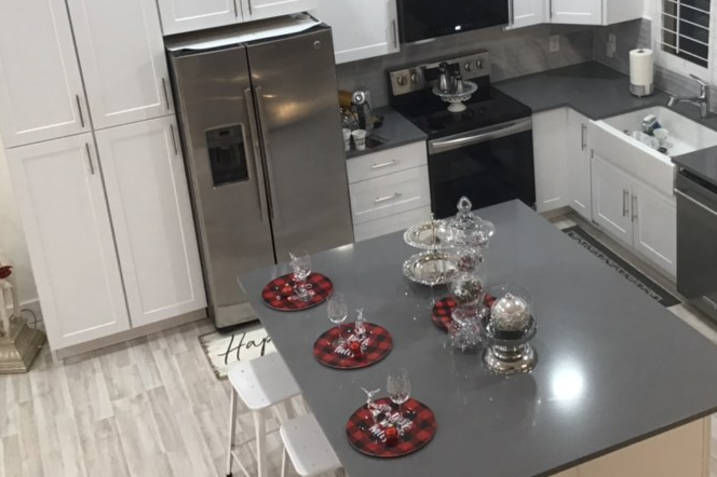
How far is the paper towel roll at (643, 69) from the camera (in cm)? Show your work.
Endpoints: (641, 48), (641, 97)
Real size ≈ 29.1 cm
Size in the image = 97 - 48 = 49 px
Focal length ≈ 960 px
Distance = focal length * real size / size in the image = 960 * 29.1 / 49 = 570.1 cm
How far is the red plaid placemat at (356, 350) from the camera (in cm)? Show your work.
Endpoints: (313, 347), (393, 345)
Real size ≈ 28.8 cm
Size in the image = sqrt((393 - 313)^2 + (347 - 345)^2) = 80 px
Distance = focal length * real size / size in the image = 960 * 28.8 / 80 = 345.6 cm
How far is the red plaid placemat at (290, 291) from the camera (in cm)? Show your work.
Endpoints: (261, 294), (333, 291)
Real size ≈ 29.2 cm
Size in the image = sqrt((333 - 261)^2 + (294 - 291)^2) = 72 px
Distance = focal length * real size / size in the image = 960 * 29.2 / 72 = 389.3 cm
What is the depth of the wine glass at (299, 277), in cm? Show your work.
Endpoints: (300, 253), (302, 300)
Real size ≈ 19.1 cm
Size in the image = sqrt((302 - 300)^2 + (300 - 253)^2) = 47 px
Distance = focal length * real size / size in the image = 960 * 19.1 / 47 = 390.1 cm
